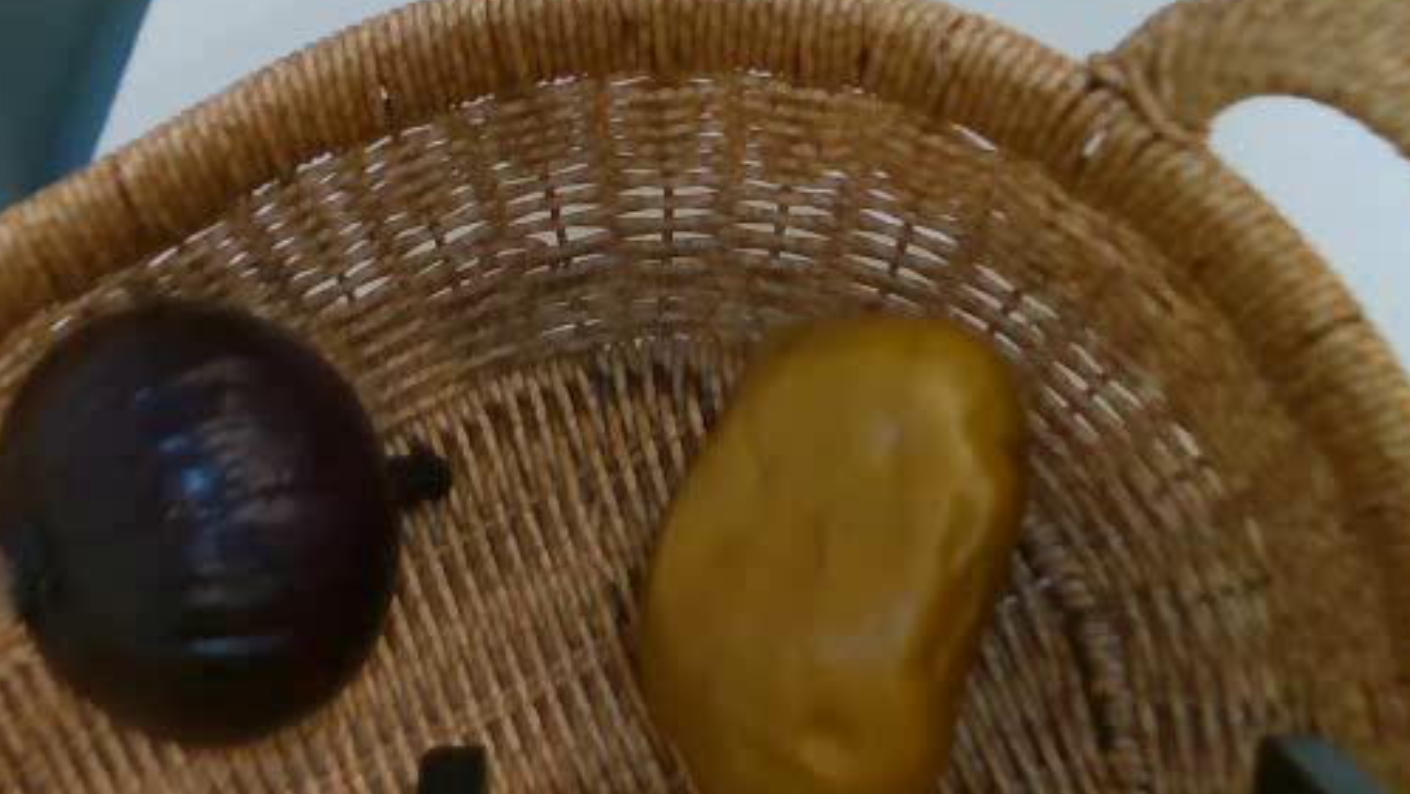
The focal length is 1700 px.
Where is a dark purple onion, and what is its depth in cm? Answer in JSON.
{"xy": [199, 515], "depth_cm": 28.5}
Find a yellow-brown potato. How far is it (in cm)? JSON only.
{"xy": [834, 572], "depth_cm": 27.9}
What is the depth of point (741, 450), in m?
0.29
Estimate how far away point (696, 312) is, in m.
0.34
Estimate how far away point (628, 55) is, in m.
0.31
